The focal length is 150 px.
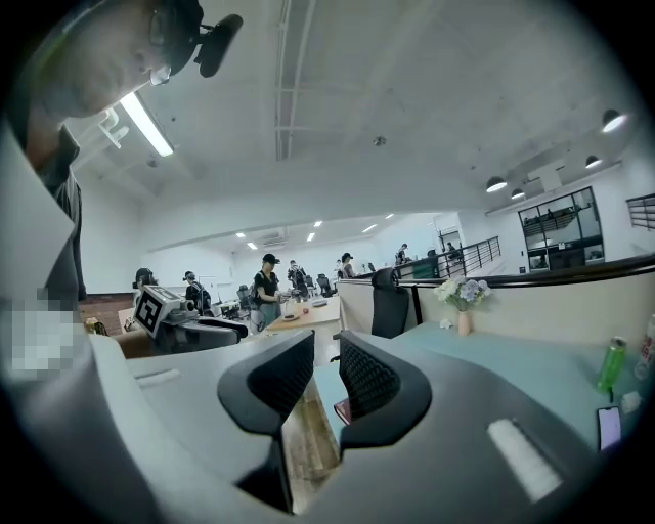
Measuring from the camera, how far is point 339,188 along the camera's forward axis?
109.38 inches

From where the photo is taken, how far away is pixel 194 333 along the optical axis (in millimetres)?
169

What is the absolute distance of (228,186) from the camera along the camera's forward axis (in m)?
2.233

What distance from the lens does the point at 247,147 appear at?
2.016 meters

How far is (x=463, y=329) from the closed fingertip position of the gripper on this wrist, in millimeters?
912

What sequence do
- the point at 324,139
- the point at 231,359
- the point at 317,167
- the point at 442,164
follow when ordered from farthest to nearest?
the point at 442,164
the point at 317,167
the point at 324,139
the point at 231,359

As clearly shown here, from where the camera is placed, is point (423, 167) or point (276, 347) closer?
point (276, 347)

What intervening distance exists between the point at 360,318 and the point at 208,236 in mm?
2641

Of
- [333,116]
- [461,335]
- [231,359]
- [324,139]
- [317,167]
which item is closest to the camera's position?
[231,359]

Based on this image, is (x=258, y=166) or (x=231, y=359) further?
(x=258, y=166)

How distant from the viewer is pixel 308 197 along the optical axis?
2.644 meters

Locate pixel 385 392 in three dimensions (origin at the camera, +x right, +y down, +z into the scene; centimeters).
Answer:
(2.7, 6.7, 5.8)

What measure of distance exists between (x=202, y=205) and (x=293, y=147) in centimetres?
186.9

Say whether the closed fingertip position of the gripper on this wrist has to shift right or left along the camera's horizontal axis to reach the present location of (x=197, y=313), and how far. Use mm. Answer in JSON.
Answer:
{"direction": "left", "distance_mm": 253}

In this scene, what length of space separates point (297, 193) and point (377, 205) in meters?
1.595

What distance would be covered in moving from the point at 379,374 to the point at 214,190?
3.095 metres

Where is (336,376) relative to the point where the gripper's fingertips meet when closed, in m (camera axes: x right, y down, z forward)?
(0.039, 0.503, 0.489)

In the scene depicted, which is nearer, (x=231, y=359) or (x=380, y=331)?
(x=231, y=359)

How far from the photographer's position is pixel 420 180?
3.185m

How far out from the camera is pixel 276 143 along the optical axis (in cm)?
211.5

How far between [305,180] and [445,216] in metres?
4.886

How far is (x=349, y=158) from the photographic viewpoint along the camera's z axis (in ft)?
9.076

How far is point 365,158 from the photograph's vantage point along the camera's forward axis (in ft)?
9.292

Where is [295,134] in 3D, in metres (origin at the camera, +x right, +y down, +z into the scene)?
(-0.561, -1.989, 2.139)

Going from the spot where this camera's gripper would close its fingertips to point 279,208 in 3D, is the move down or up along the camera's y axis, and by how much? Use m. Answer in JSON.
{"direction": "up", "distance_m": 0.847}

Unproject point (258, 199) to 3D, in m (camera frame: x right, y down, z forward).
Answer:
(-1.201, -0.944, 2.397)

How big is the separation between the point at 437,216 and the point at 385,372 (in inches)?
249.37
